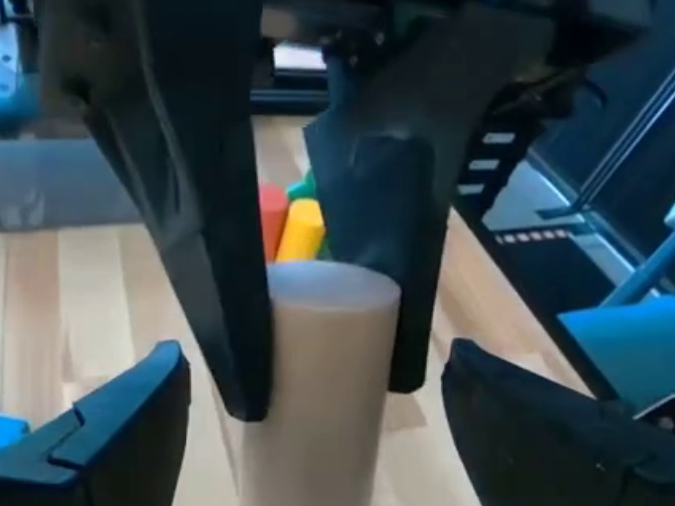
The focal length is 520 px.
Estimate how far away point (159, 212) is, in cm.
9.8
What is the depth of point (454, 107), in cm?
11.0
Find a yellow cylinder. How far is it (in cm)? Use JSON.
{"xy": [303, 234], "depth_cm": 35.6}
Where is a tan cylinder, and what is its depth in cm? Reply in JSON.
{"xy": [311, 449], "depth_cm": 9.9}
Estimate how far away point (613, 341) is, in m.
0.739
